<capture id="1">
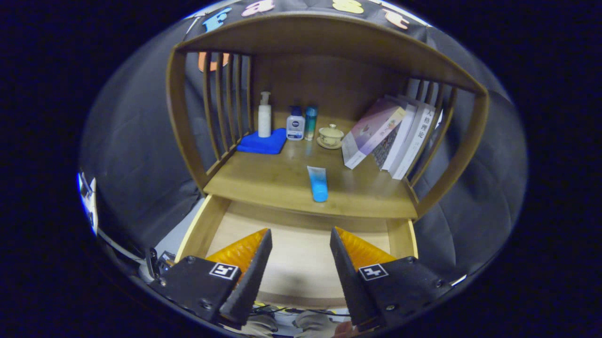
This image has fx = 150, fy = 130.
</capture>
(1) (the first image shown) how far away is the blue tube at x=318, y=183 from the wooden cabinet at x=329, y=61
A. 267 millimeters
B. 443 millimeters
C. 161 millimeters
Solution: B
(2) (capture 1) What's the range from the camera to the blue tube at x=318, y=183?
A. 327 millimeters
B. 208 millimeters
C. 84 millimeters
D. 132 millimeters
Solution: A
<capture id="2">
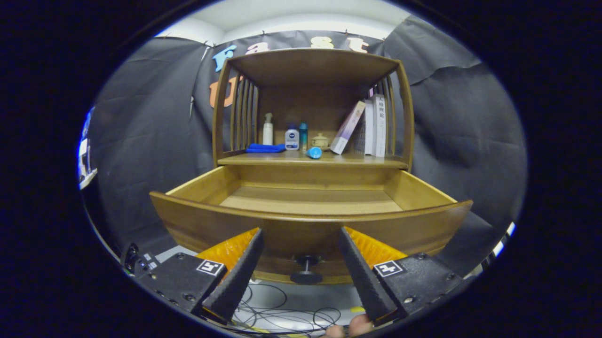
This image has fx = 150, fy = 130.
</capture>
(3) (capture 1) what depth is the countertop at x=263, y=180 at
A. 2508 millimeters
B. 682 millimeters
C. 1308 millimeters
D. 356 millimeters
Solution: D
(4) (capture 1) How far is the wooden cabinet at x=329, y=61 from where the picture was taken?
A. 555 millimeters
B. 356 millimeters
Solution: B
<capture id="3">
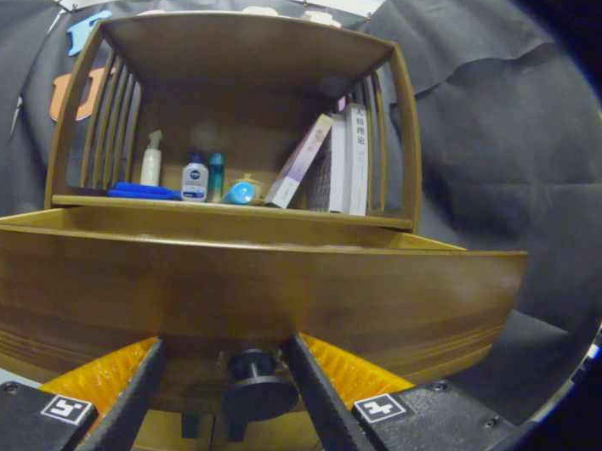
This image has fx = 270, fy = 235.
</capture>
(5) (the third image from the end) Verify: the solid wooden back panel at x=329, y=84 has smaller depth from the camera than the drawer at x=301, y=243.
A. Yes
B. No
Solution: B
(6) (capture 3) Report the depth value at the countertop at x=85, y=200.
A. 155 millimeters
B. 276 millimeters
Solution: B
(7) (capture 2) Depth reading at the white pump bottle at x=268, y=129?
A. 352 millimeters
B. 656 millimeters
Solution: B
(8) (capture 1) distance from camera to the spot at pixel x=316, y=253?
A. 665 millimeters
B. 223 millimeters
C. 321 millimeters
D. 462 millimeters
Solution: C
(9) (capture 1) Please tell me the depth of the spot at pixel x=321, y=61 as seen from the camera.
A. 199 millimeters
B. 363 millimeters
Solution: B
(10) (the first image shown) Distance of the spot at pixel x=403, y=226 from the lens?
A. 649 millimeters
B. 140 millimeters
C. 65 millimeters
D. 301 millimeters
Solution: D
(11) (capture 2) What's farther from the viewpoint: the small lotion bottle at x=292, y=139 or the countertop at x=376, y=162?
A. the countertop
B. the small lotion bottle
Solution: B
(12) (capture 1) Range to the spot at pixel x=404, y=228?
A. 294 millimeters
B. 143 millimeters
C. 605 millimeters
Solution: A
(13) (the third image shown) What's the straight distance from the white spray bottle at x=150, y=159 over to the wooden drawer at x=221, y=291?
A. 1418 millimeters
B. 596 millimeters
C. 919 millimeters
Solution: B
